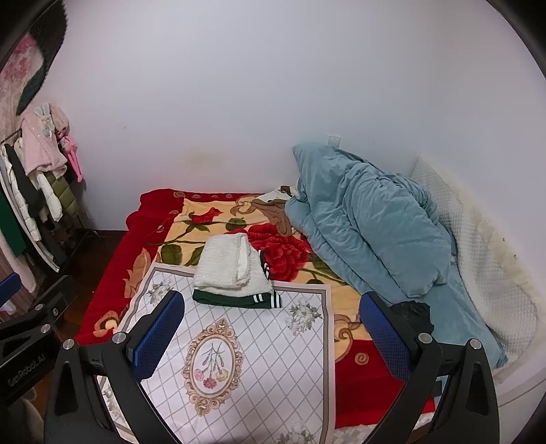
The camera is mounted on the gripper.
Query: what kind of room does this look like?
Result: a bedroom or living space
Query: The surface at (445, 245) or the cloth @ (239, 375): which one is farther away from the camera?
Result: It would be the surface at (445, 245).
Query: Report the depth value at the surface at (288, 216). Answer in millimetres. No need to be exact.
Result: Close to 1424 mm.
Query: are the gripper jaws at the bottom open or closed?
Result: open
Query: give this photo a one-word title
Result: laundry
